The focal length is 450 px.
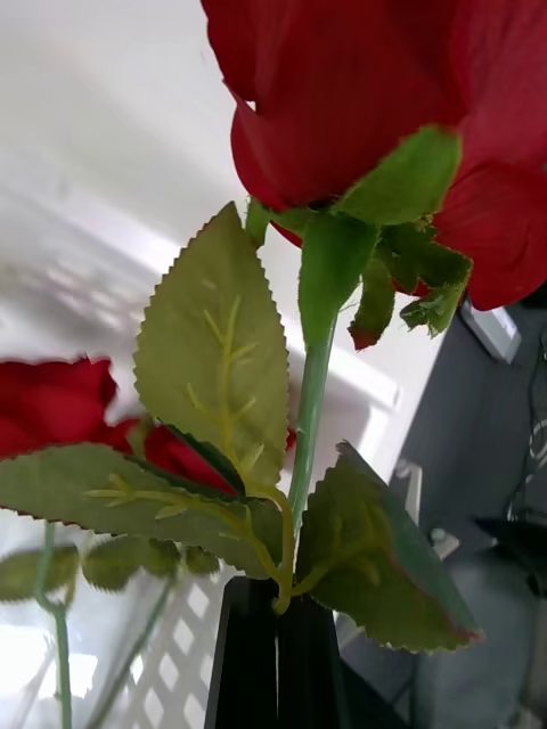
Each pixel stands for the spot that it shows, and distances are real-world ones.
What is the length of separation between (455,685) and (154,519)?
4.181 feet

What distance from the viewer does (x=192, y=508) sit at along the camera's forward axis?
0.096 metres

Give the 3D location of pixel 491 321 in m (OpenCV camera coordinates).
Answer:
(0.839, -0.166, 1.670)

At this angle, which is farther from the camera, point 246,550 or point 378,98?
point 246,550

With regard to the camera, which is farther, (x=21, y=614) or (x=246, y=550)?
(x=21, y=614)

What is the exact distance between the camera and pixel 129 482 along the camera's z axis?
9.5 cm

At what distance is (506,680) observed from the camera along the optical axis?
116.4cm

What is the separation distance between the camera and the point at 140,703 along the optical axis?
308mm

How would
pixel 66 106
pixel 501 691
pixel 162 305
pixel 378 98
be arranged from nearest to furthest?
1. pixel 378 98
2. pixel 162 305
3. pixel 66 106
4. pixel 501 691

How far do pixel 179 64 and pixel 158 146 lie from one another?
0.056m

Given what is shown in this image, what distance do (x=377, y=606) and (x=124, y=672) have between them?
30.1 centimetres

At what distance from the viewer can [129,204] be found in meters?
0.282

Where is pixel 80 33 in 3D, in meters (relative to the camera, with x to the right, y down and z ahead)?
(-0.109, -0.194, 0.258)

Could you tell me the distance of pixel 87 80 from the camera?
0.262 metres

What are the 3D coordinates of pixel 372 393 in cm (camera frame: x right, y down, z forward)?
(5.9, 1.6, 25.5)

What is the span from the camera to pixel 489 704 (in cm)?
113.0

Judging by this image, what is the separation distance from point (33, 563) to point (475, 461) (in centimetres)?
186.1

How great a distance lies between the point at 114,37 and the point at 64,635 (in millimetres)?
374

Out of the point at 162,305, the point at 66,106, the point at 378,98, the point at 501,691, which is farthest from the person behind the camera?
the point at 501,691

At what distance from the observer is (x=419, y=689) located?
3.322 feet

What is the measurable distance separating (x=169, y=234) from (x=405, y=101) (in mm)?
256

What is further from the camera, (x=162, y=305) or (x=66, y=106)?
(x=66, y=106)

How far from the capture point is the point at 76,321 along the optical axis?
0.269 m
